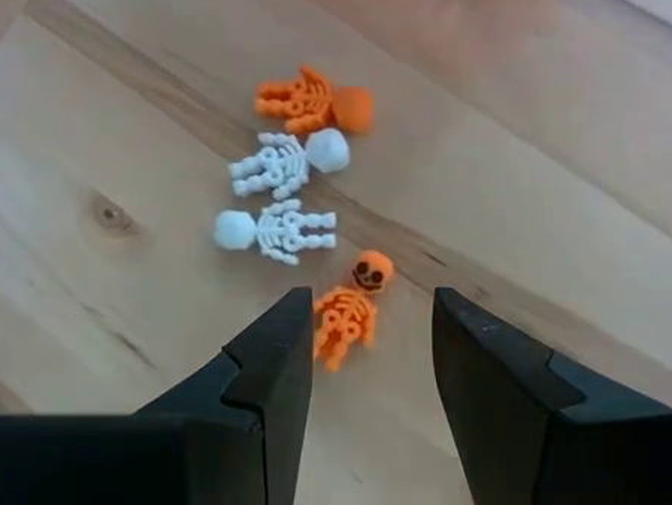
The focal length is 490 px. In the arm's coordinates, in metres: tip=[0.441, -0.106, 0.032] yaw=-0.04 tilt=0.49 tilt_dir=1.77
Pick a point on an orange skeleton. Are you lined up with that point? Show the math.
Orange skeleton: pixel (351, 310)
Going straight down, the gripper lands at: (386, 310)
Error right in the image: about -0.010 m
Error up in the image: about 0.000 m
Image right, in the arm's axes = (cos(yaw), sin(yaw)) = (cos(-0.04), sin(-0.04)) = (0.999, -0.040)
Image up, in the arm's axes = (-sin(yaw), cos(yaw)) = (0.040, 0.999)
Move = error right * image right + error up * image up = -0.010 * (0.999, -0.040) + 0.000 * (0.040, 0.999) = (-0.010, 0.000) m
Goal = tip + move = (0.441, -0.106) + (-0.010, 0.000) = (0.431, -0.106) m
Length of the move = sqrt((-0.010)^2 + 0.000^2) = 0.010 m
Lined up (within 0.02 m)? 0.010 < 0.02, so yes
